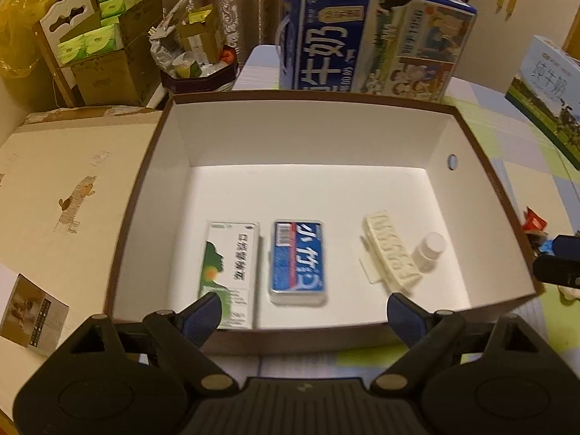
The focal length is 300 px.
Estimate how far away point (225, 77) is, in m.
0.987
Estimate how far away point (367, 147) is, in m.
0.374
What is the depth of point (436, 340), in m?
0.080
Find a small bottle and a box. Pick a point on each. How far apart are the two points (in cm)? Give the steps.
Small bottle: pixel (433, 245), depth: about 29.0 cm
Box: pixel (355, 32), depth: about 33.4 cm
Offset across the image: about 28.5 cm
Depth offset = 33.4 - 29.0 = 4.4 cm
Straight-line distance = sqrt(offset across the image^2 + depth offset^2) = sqrt(28.5^2 + 4.4^2) = 28.8 cm
